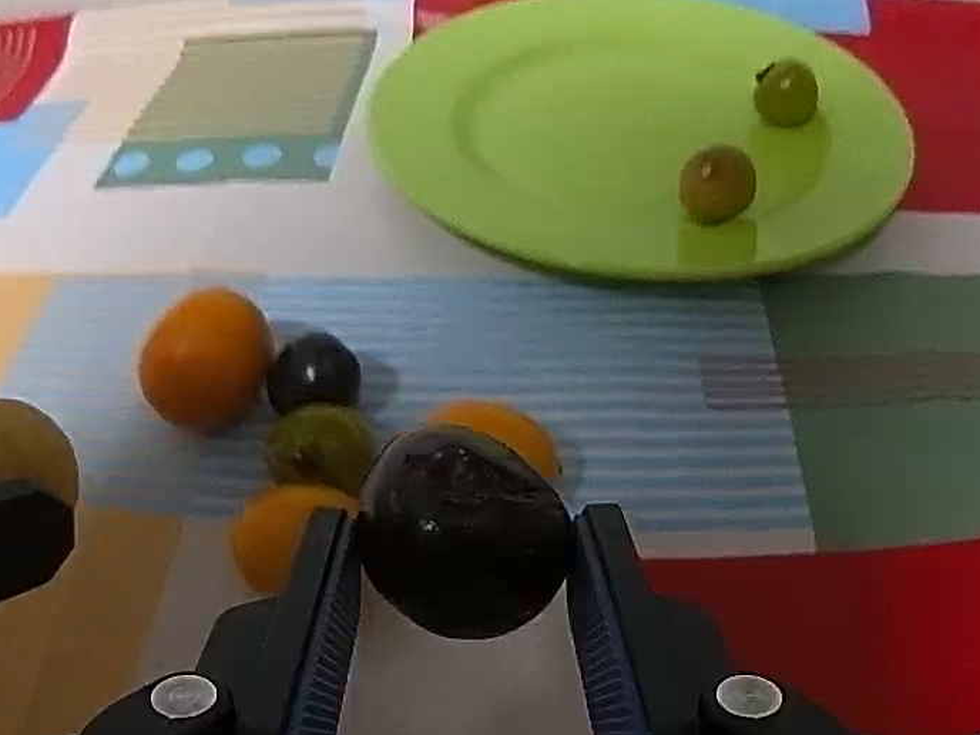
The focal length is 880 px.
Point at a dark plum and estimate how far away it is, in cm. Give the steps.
Position in the image: (314, 375)
Edge pixels: (267, 374), (360, 365)
Size in the image = sqrt((360 - 267)^2 + (374 - 365)^2) = 93 px
Physical size: about 2.6 cm
Distance = focal length * physical size / size in the image = 880 * 2.6 / 93 = 24.6 cm
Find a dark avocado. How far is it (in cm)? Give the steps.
Position in the image: (467, 553)
Edge pixels: (369, 473), (554, 597)
Size in the image = sqrt((554 - 369)^2 + (597 - 473)^2) = 223 px
Physical size: about 2.9 cm
Distance = focal length * physical size / size in the image = 880 * 2.9 / 223 = 11.4 cm
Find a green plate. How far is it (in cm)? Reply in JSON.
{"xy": [564, 113], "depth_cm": 36.0}
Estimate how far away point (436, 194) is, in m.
0.303
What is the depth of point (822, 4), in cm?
41.8
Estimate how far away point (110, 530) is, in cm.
22.2
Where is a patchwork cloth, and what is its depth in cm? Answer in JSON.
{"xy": [949, 597], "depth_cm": 18.9}
